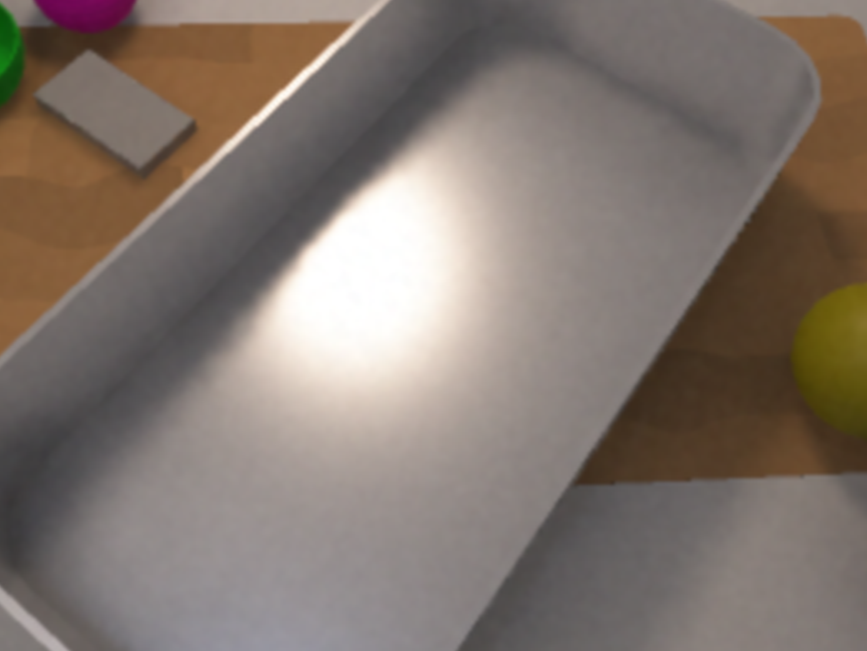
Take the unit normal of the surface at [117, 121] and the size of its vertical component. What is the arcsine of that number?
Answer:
90 degrees
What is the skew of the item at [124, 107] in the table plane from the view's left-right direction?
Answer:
36 degrees
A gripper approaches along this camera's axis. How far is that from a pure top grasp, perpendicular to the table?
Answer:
25 degrees
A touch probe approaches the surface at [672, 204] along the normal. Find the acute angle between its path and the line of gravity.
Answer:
0 degrees
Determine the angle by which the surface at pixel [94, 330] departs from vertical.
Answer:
0 degrees
